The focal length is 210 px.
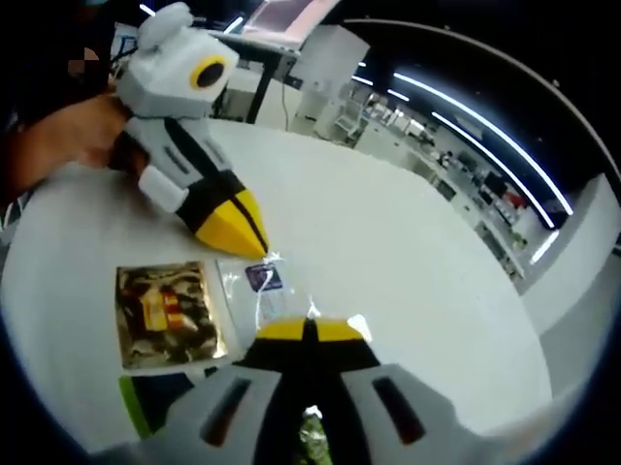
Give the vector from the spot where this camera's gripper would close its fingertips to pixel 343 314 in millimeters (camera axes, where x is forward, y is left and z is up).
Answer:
(18, -14, -9)

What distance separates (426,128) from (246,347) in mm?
5886

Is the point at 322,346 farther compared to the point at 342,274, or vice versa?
the point at 342,274

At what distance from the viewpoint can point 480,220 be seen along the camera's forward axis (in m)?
1.542

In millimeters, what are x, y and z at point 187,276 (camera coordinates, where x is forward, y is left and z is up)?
(113, 79, -30)

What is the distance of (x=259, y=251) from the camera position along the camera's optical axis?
5.64 inches

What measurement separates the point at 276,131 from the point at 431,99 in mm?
5655

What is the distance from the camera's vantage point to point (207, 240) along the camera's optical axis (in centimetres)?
12.9

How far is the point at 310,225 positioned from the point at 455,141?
18.808 ft

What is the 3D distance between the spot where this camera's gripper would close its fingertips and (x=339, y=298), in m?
0.031

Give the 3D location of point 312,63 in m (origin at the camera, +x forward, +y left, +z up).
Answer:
(3.278, -0.067, 3.585)

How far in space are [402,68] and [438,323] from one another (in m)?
5.822

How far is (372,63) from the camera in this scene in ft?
12.727

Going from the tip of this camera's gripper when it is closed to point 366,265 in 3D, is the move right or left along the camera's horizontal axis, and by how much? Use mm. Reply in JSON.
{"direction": "right", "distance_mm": 46}

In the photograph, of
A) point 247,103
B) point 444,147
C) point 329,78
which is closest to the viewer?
point 247,103

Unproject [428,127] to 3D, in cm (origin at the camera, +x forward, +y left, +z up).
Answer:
(421.1, -311.9, 273.1)

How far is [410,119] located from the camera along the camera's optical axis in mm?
4337

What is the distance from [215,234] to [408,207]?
15.08 inches

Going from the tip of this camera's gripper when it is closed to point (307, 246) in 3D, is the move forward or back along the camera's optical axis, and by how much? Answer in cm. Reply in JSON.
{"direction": "forward", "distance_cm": 5.5}

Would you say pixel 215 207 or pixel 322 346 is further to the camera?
pixel 215 207

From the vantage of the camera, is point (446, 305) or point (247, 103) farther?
point (247, 103)

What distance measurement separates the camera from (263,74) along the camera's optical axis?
1.652 feet

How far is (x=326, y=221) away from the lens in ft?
0.736

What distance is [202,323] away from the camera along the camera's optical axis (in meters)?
0.097

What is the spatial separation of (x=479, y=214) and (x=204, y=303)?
2337 mm

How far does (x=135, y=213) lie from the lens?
12.2 centimetres

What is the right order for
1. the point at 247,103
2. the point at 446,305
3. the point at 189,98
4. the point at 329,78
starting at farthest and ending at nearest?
the point at 329,78
the point at 247,103
the point at 446,305
the point at 189,98
